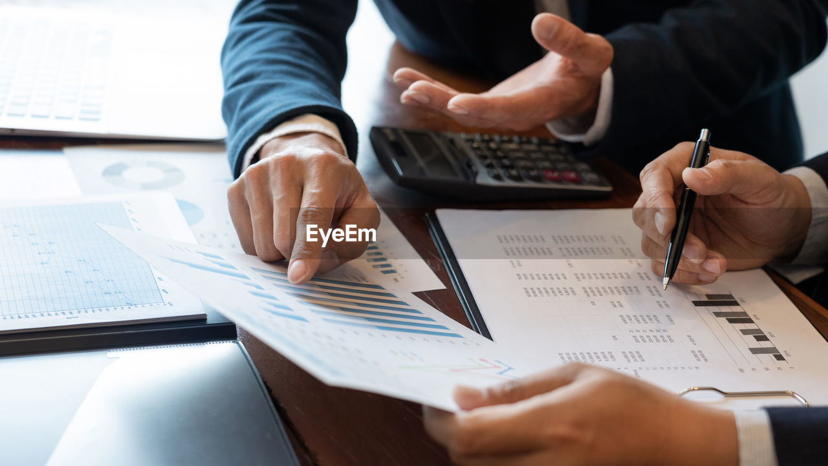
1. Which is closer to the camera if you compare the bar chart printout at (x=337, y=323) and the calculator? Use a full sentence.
Checking the bar chart printout at (x=337, y=323) against the calculator, the one with less depth is the bar chart printout.
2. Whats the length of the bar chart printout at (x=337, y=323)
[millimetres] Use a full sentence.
The length of the bar chart printout at (x=337, y=323) is about 249 mm.
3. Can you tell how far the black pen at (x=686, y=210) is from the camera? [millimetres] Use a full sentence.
The z-distance from the camera to the black pen at (x=686, y=210) is 616 mm.
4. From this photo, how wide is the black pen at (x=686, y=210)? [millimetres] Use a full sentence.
The real width of the black pen at (x=686, y=210) is roughly 10 mm.
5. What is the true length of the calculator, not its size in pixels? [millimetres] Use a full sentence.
The overall length of the calculator works out to 203 mm.
